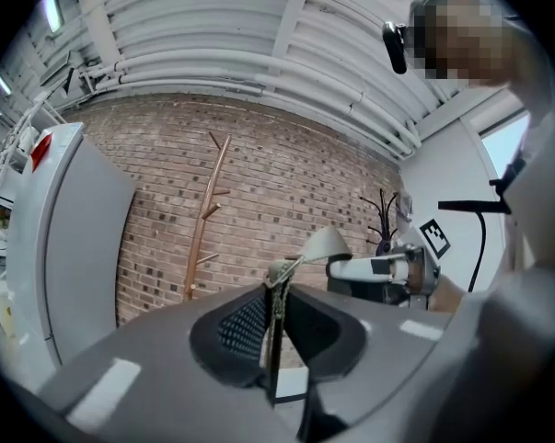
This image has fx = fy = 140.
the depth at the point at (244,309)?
0.067m
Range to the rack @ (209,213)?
0.470m
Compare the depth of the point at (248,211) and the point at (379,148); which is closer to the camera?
the point at (248,211)
